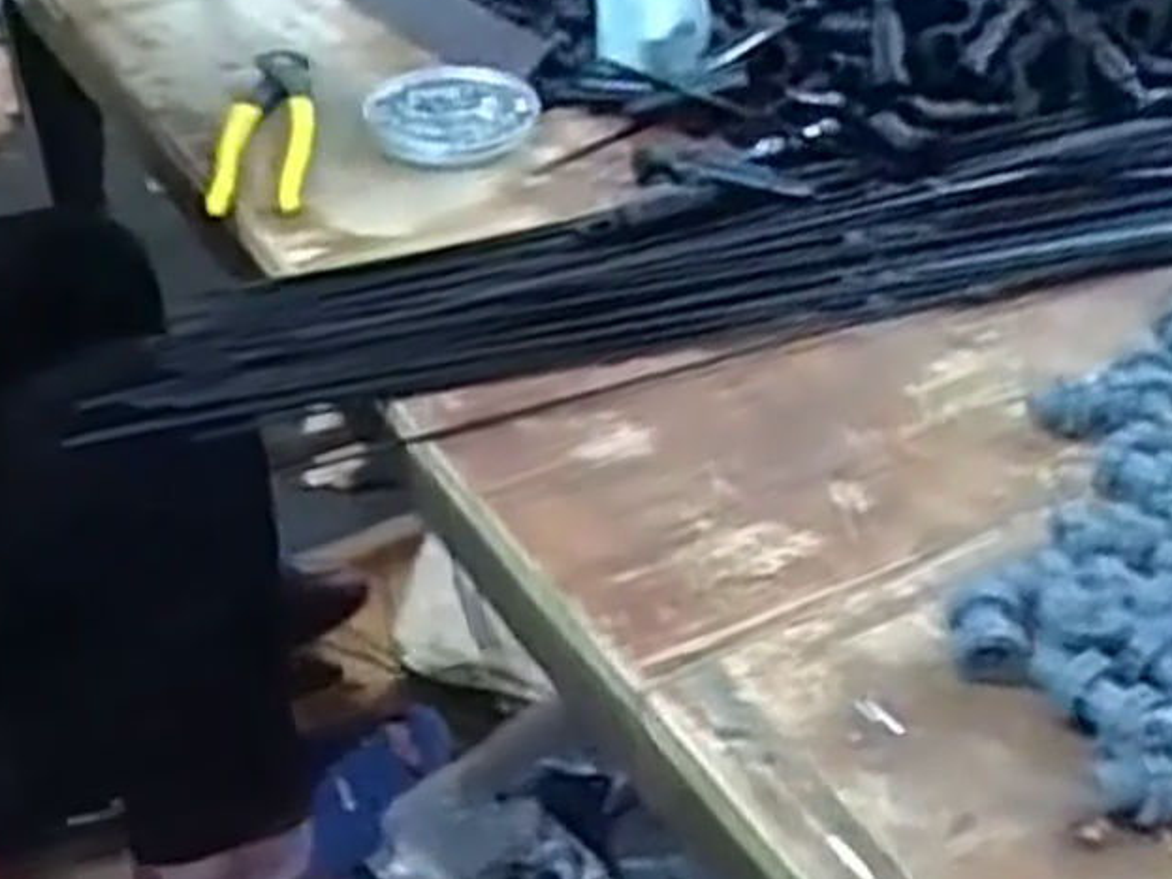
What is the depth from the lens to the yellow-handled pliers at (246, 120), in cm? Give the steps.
Edge pixels: (267, 53), (229, 217)
Actual span across the view ≈ 9.0 cm
Span in pixels = sqrt((267 - 229)^2 + (217 - 53)^2) = 168 px
Focal length ≈ 1500 px
Depth = focal length * actual span / span in pixels = 1500 * 9.0 / 168 = 80.4 cm
